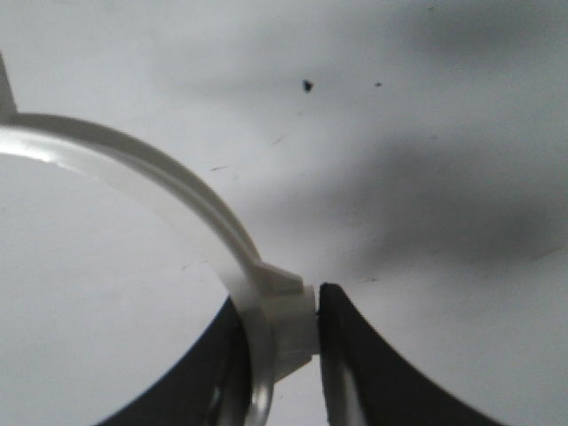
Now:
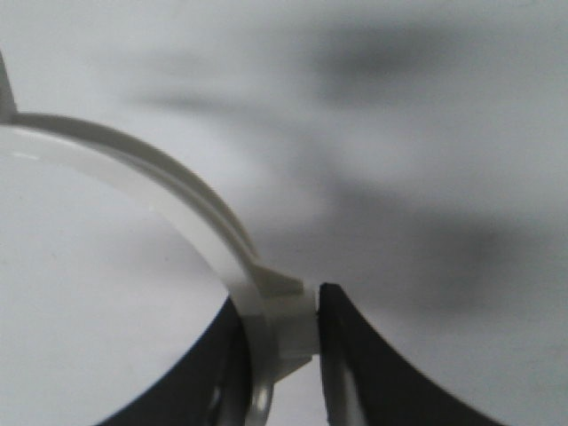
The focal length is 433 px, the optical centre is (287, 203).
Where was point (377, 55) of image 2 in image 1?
out of view
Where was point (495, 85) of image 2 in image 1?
out of view
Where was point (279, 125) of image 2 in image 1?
out of view
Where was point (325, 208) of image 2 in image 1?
out of view
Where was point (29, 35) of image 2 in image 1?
out of view
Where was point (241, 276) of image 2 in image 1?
moved
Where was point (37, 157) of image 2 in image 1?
moved
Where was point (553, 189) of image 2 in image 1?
[41, 182]
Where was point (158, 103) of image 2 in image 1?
out of view
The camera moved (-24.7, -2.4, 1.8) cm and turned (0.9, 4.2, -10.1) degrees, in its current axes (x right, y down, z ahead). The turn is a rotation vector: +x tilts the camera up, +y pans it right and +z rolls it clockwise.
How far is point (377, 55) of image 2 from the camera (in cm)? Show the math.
In image 1: out of view, so can't triangulate
Estimated depth ≈ 17.2 cm
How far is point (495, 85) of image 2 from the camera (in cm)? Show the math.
In image 1: out of view, so can't triangulate
Estimated depth ≈ 17.7 cm
